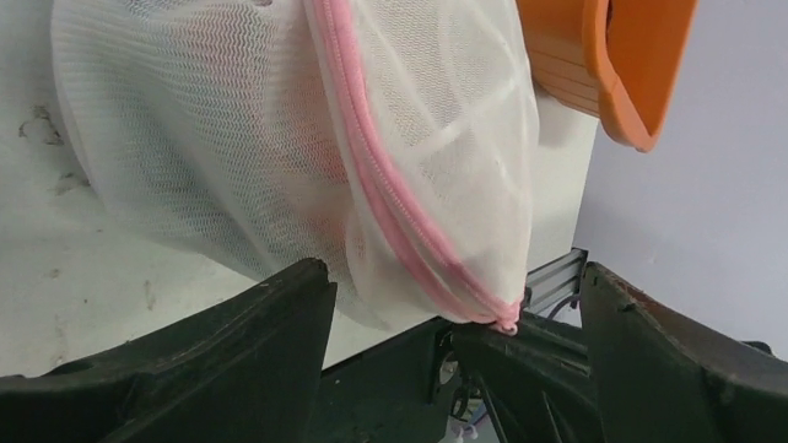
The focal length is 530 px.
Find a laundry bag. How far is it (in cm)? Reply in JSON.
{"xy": [295, 75], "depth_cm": 12.7}
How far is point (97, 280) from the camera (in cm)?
20.2
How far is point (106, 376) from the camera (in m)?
0.07
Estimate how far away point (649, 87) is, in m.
0.54
